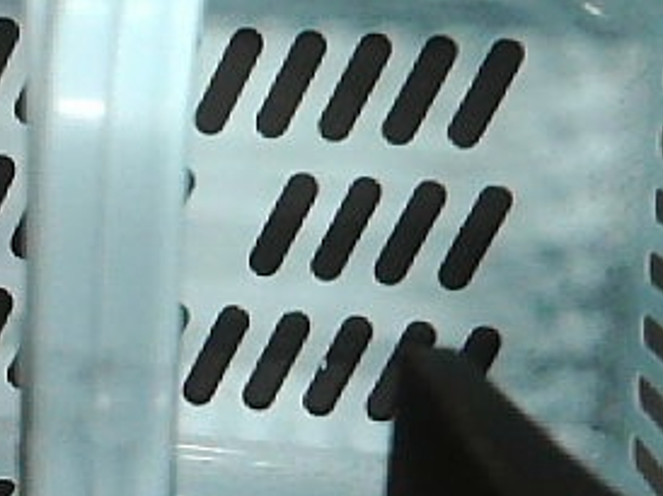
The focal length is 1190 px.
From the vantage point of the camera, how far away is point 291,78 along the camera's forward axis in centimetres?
33.9

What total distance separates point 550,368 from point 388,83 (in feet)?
0.302

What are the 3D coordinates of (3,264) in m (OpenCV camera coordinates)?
(-0.098, 0.005, 0.353)

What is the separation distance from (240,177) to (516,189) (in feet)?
0.251

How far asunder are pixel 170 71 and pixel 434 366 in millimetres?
42

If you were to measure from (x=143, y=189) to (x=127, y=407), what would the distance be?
1.8 cm

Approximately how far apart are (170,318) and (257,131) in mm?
247

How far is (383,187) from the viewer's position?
344 mm

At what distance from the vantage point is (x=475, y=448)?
10.1 centimetres

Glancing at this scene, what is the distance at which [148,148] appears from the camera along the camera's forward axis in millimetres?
93

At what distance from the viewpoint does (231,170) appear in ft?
1.126

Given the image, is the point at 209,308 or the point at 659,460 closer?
the point at 659,460

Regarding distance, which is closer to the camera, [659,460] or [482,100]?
[659,460]

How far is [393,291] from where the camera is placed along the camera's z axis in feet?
1.150

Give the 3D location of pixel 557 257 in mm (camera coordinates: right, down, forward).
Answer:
(62, 2, 345)

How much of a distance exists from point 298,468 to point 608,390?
0.090m

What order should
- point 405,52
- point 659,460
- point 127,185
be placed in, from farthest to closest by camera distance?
point 405,52 > point 659,460 > point 127,185

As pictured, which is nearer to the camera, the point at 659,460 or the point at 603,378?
the point at 659,460

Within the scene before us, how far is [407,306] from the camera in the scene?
0.351 meters

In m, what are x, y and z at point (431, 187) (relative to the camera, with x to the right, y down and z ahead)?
(0.028, -0.017, 0.343)

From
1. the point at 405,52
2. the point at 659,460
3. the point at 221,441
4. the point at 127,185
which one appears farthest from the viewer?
the point at 221,441

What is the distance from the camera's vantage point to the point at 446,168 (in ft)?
1.121

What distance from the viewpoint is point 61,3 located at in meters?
0.094
